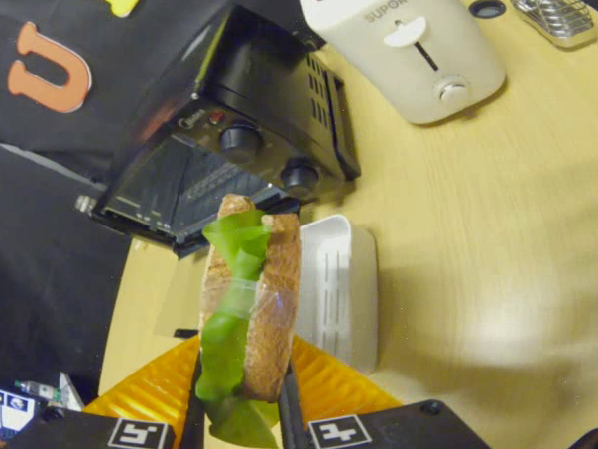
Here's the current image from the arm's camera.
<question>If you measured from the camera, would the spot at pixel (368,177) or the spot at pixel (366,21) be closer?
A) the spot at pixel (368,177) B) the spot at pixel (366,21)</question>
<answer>B) the spot at pixel (366,21)</answer>
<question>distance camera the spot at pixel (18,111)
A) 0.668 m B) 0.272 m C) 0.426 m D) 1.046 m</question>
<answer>A) 0.668 m</answer>
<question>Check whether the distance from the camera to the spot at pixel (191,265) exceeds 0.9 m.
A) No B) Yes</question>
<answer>A) No</answer>
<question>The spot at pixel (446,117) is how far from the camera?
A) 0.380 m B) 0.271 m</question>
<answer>B) 0.271 m</answer>
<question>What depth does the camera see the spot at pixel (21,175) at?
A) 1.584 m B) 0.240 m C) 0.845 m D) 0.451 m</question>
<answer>C) 0.845 m</answer>
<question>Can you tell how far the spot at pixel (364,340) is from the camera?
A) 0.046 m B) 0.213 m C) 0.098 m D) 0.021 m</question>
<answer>B) 0.213 m</answer>
